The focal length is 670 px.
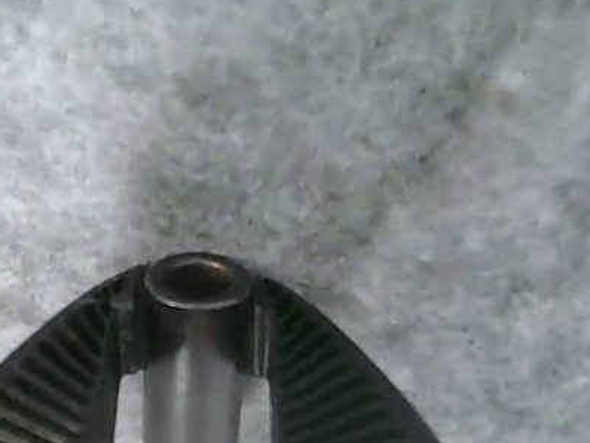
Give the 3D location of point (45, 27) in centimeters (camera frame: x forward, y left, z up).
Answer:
(10.3, 4.0, 3.1)

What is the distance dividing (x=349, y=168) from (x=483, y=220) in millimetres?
26

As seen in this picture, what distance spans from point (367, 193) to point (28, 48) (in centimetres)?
6.3

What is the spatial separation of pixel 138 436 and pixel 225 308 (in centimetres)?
5.1

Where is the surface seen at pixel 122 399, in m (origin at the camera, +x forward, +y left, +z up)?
(0.136, 0.035, -0.036)

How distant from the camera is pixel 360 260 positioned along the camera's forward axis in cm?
12.7

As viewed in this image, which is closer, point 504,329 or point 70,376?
point 70,376

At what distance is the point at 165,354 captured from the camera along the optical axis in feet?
0.373

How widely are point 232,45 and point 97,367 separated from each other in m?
0.055

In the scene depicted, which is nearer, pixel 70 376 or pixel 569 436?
pixel 70 376

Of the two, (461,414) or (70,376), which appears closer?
(70,376)

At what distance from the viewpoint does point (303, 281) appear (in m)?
0.128

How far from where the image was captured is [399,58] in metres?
0.109

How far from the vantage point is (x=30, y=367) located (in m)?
0.098

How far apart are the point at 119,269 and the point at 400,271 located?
2.06 inches

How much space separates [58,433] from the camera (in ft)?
0.290

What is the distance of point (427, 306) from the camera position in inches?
5.21

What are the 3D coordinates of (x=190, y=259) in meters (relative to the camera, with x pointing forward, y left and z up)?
(0.120, 0.019, -0.007)

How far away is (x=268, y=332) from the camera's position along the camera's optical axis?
0.115m

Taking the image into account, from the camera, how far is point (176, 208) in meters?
0.119
